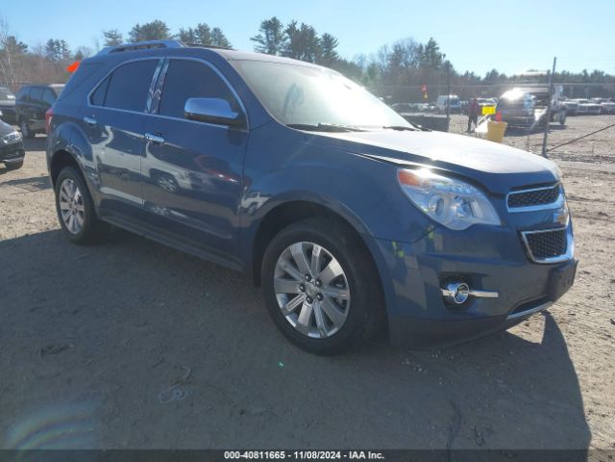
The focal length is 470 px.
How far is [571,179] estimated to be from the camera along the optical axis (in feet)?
30.5

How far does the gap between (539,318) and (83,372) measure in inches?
123

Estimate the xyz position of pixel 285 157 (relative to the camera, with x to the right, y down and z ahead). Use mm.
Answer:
(-135, -458, 2936)

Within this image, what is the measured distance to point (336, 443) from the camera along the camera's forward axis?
223cm

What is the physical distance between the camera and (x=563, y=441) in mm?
2271

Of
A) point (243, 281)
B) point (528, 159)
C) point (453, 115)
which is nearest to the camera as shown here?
point (528, 159)

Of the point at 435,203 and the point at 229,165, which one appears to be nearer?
the point at 435,203

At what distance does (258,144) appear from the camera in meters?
3.08

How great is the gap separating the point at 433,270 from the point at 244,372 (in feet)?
4.12

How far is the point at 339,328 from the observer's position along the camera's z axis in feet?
9.12

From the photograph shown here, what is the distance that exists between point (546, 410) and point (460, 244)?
1.01m

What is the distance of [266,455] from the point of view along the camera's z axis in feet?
7.11

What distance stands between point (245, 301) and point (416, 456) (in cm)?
192

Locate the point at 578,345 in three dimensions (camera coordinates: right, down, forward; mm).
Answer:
(1801, 758, 3139)

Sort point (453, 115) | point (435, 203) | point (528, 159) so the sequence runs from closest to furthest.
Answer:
point (435, 203) → point (528, 159) → point (453, 115)

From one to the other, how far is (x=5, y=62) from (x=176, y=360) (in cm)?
5283

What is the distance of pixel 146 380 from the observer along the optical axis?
8.79 ft

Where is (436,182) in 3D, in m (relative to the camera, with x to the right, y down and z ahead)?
(0.67, -0.25, 2.46)

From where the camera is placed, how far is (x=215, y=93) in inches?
137

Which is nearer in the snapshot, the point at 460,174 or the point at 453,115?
the point at 460,174

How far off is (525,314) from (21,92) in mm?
17734

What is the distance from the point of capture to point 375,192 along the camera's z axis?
254 centimetres

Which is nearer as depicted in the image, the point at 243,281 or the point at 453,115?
the point at 243,281
